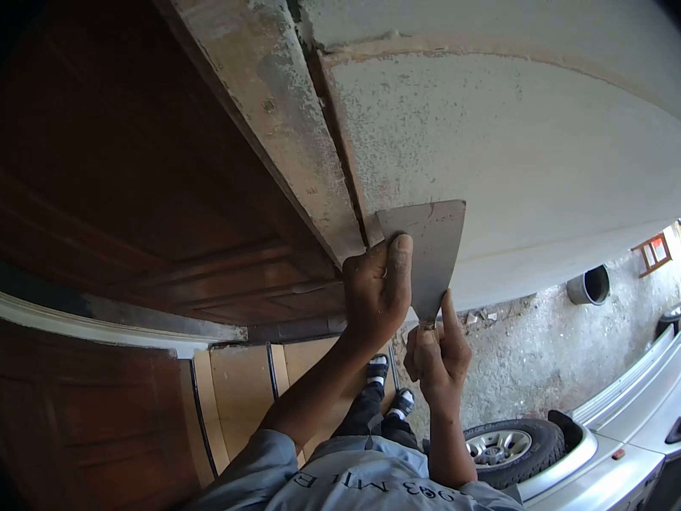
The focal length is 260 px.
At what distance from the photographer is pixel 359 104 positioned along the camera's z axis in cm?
10.1

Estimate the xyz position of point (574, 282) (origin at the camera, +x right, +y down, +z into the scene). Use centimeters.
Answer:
(168.8, 17.4, 131.4)

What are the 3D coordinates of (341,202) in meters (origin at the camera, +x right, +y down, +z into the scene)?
(0.001, -0.039, 0.190)

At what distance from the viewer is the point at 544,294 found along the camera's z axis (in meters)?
1.453

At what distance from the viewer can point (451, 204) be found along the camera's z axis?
0.192 metres

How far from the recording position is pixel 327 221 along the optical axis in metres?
0.213

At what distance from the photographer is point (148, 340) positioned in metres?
0.791

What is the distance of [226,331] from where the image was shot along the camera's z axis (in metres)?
1.274

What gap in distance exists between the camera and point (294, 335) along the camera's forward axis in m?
1.498

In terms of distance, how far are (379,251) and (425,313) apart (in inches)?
3.32

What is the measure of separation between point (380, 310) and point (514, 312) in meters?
1.710

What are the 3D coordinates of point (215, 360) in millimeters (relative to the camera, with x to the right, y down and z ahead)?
(-701, 570, 1245)

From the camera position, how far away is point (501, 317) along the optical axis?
1.457m

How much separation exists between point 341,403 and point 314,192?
1397 millimetres

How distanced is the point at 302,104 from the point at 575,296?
220.6cm

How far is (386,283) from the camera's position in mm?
209
